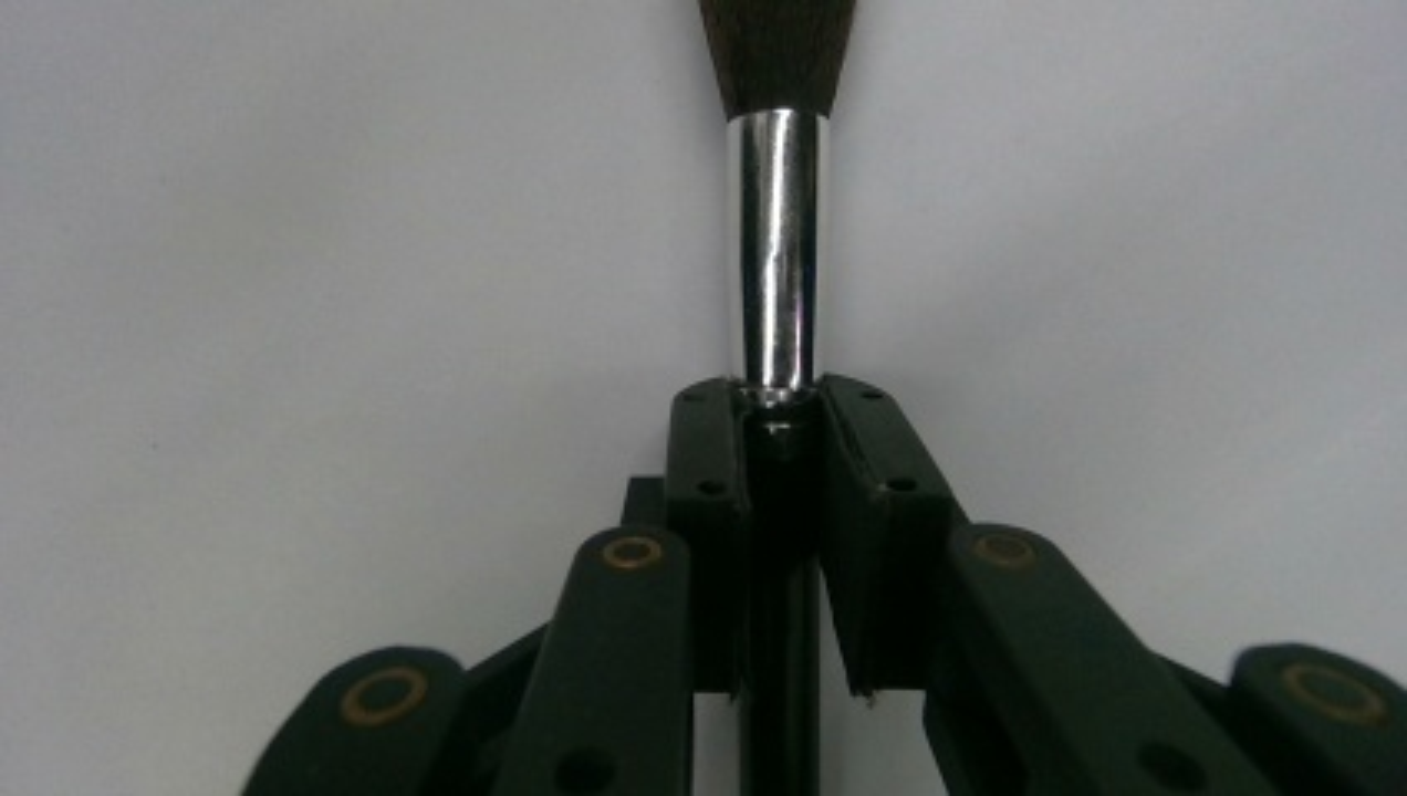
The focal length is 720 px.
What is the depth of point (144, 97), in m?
0.107
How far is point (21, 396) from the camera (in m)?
0.109
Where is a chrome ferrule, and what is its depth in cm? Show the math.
Pixel: (778, 137)
Edges: (778, 111), (778, 406)
Apparent span = 406 − 111 = 295 px
Real span ≈ 3.4 cm
Distance = focal length × real span / apparent span = 720 × 3.4 / 295 = 8.3 cm
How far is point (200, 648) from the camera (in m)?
0.110
